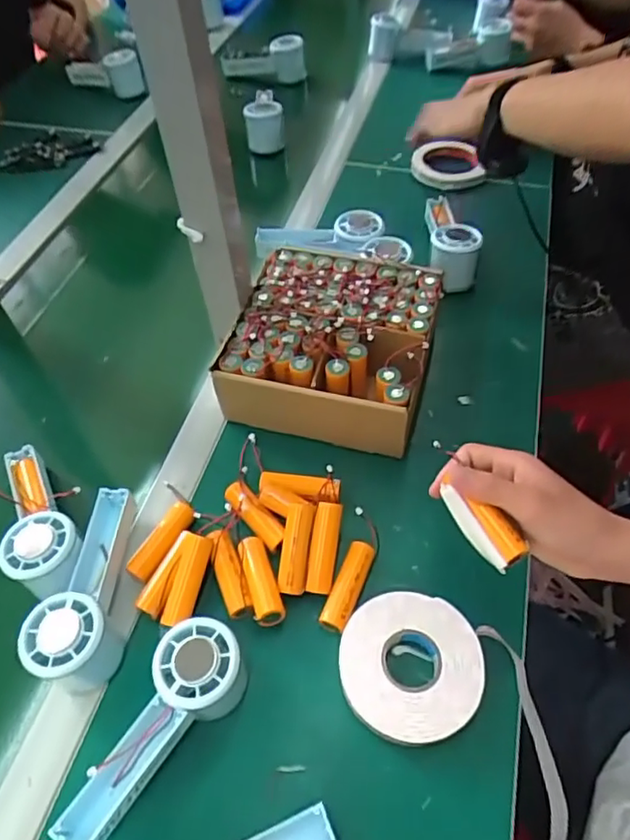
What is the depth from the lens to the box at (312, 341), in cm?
58.3
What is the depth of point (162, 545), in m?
0.470
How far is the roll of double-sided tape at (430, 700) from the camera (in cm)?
42.7
